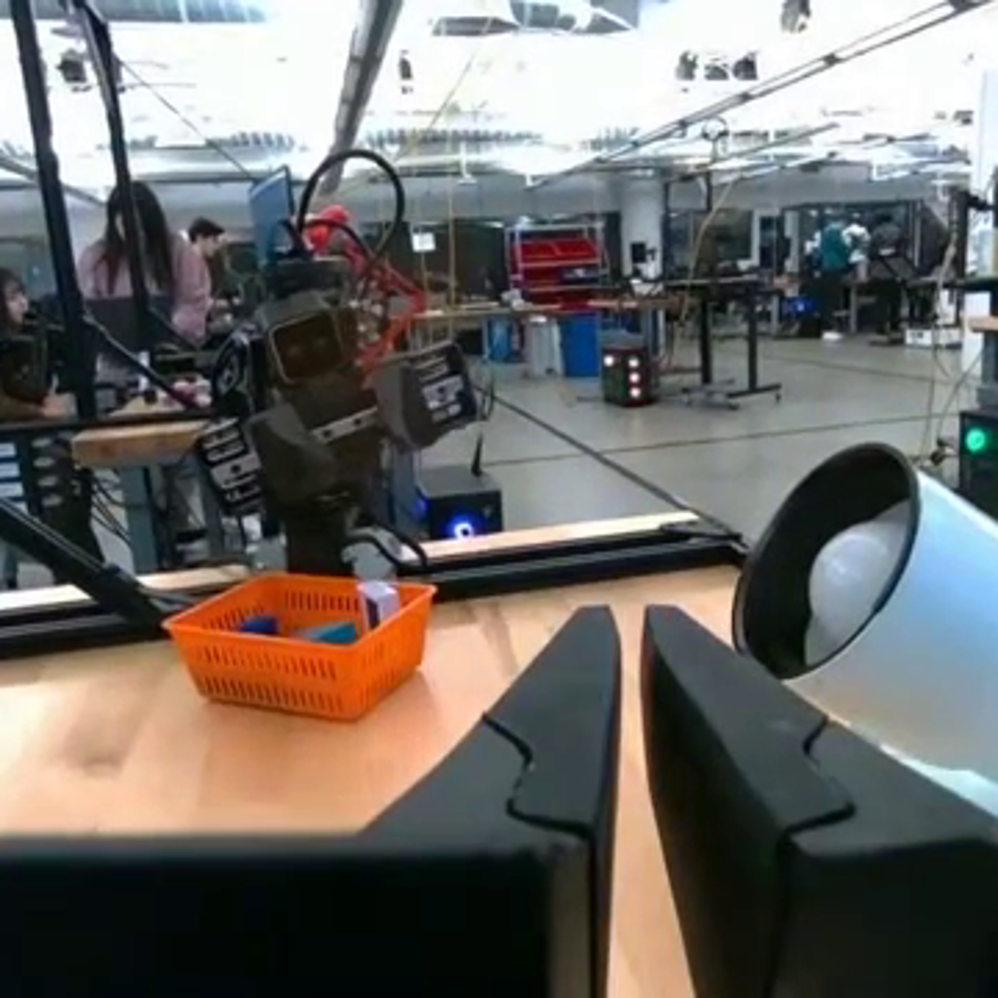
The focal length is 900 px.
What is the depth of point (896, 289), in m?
6.05
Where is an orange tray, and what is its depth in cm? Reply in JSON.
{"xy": [256, 669], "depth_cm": 57.3}
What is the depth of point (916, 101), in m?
5.57
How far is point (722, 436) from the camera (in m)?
5.33
